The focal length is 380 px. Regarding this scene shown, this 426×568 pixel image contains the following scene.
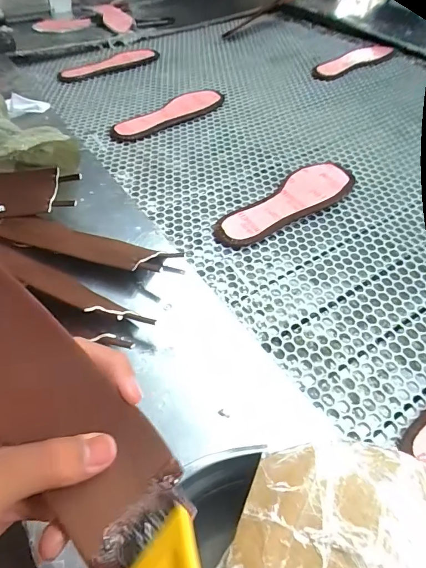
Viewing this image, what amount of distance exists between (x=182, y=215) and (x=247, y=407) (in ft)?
1.000

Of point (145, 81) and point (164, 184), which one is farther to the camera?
point (145, 81)

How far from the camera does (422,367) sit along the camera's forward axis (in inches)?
15.68

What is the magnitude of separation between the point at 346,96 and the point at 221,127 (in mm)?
310

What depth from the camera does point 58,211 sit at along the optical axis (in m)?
0.495

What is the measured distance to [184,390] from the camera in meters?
0.356

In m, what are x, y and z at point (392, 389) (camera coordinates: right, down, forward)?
(0.180, 0.105, 0.382)

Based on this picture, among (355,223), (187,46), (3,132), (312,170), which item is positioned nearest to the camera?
(3,132)

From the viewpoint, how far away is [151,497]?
199 millimetres

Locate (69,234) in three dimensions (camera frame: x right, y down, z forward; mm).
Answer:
(-183, -63, 485)

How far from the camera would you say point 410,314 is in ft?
1.453

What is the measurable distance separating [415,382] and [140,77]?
89.4 cm

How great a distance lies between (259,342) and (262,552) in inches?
8.55

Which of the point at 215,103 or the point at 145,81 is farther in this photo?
the point at 145,81

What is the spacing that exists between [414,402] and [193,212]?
369mm

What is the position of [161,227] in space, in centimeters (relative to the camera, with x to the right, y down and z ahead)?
(-7.1, -7.8, 52.7)

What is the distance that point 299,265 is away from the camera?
49.3cm

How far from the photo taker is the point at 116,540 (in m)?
0.184

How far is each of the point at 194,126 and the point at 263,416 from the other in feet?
1.896

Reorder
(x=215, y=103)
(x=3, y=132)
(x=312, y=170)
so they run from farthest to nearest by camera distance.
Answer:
(x=215, y=103)
(x=312, y=170)
(x=3, y=132)

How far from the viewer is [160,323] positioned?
0.409 meters

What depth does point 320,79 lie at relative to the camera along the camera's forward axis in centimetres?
86.5

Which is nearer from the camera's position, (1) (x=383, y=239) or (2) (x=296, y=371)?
(2) (x=296, y=371)
